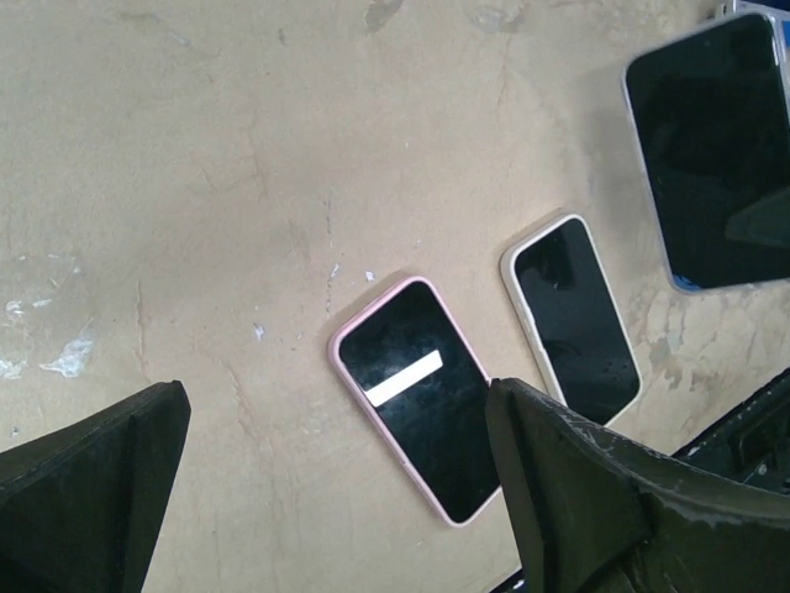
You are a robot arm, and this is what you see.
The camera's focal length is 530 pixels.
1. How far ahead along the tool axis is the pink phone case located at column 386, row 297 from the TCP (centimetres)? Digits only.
12.2
